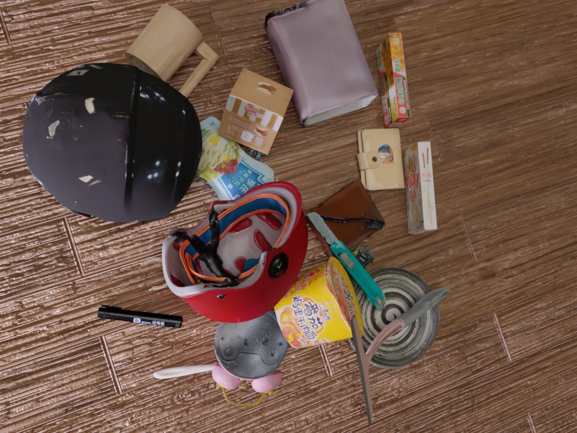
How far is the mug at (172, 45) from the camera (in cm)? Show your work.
Opposite edges: (145, 27), (205, 75)
Physical size ~ 13.1 cm
Size in pixels = sqrt((205 - 145)**2 + (75 - 27)**2) = 77 px
Focal length ~ 550 px
Depth = focal length * physical size / size in pixels = 550 * 13.1 / 77 = 93.6 cm
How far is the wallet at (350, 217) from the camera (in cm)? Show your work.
Opposite edges: (317, 239), (374, 201)
Physical size ~ 12.1 cm
Size in pixels = sqrt((374 - 317)**2 + (239 - 201)**2) = 69 px
Depth = focal length * physical size / size in pixels = 550 * 12.1 / 69 = 96.4 cm
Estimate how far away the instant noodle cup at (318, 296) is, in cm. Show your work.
Opposite edges: (305, 271), (329, 342)
Physical size ~ 12.4 cm
Size in pixels = sqrt((329 - 305)**2 + (342 - 271)**2) = 75 px
Depth = focal length * physical size / size in pixels = 550 * 12.4 / 75 = 90.9 cm
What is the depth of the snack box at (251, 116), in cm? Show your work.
Opposite edges: (268, 78), (240, 144)
Physical size ~ 12.0 cm
Size in pixels = sqrt((268 - 240)**2 + (144 - 78)**2) = 72 px
Depth = focal length * physical size / size in pixels = 550 * 12.0 / 72 = 91.7 cm
